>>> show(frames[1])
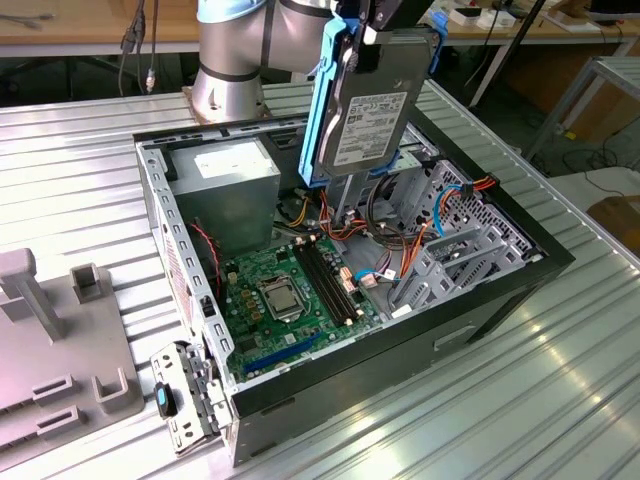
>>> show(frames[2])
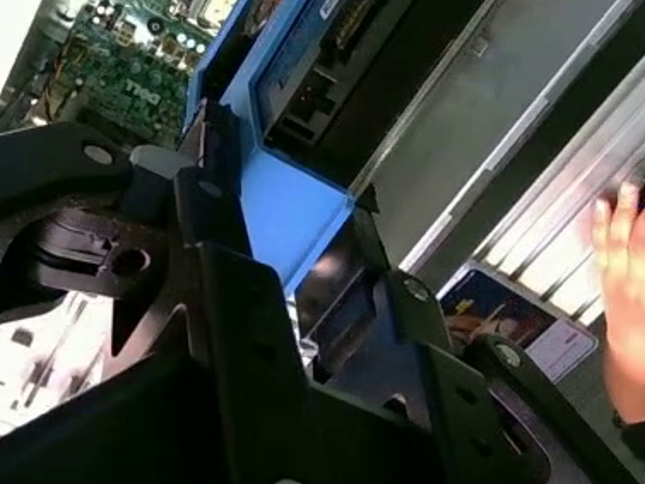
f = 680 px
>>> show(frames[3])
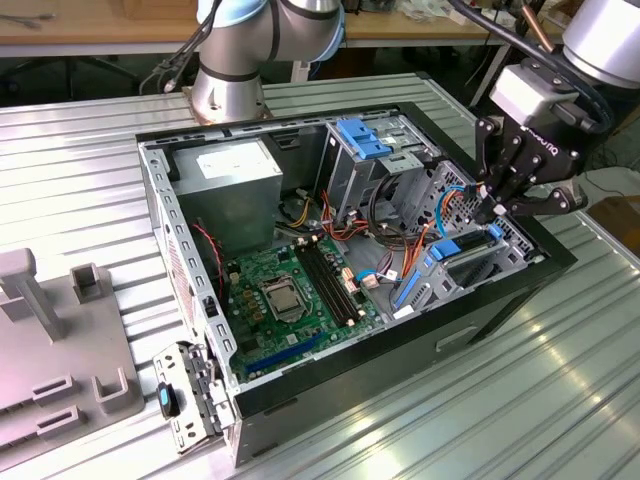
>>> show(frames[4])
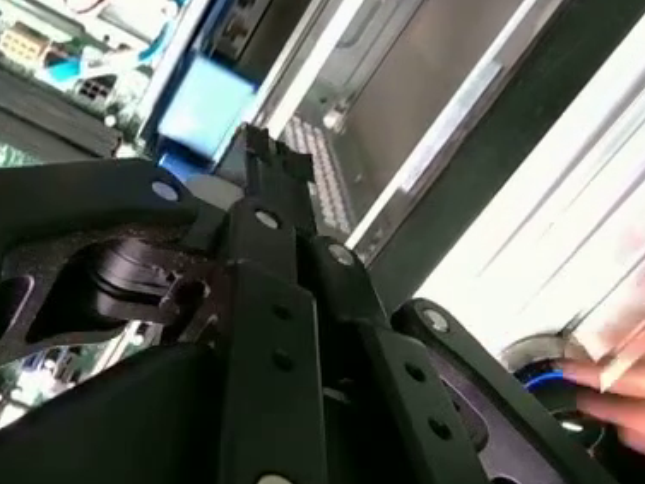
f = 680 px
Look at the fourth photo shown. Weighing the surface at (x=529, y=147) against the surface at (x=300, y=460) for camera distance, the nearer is the surface at (x=300, y=460).
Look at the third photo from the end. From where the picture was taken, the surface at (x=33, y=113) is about 44.8 cm away.
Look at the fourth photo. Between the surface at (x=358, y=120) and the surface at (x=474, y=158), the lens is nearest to the surface at (x=474, y=158).
